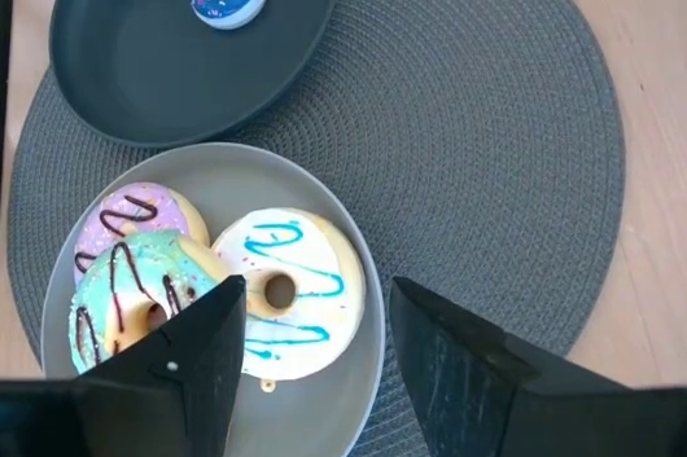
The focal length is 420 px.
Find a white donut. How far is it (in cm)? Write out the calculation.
Pixel: (280, 241)
Opposite edges: (275, 208), (315, 372)
Size in the image = √((315 − 275)² + (372 − 208)²) = 169 px
True size ≈ 7.8 cm
Depth = focal length × true size ÷ size in the image = 420 × 7.8 ÷ 169 = 19.4 cm
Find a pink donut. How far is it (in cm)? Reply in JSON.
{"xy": [145, 207], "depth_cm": 22.4}
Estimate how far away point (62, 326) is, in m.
0.245
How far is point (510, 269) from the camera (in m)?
0.199
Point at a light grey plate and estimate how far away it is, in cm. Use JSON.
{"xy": [298, 425], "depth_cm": 21.3}
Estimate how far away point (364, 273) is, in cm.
19.7
